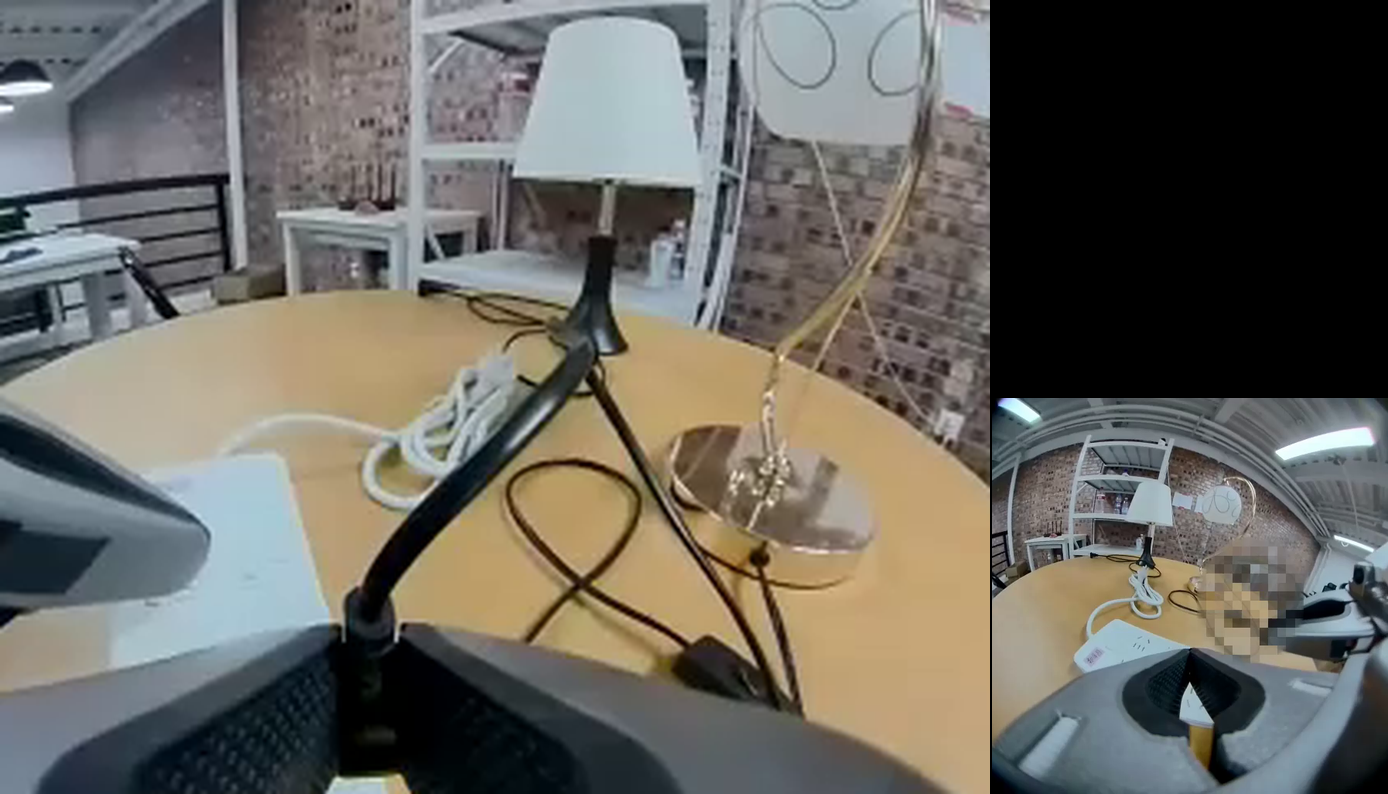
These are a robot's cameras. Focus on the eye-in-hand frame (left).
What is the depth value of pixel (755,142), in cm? 159.3 centimeters.
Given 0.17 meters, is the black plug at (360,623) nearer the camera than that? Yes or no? Yes.
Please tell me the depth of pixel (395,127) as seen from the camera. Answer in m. 2.275 meters.
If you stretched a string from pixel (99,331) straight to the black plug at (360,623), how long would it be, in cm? 219.4 centimeters.
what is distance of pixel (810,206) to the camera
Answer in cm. 157.6 centimeters.
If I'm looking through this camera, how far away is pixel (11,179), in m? 3.351 meters.
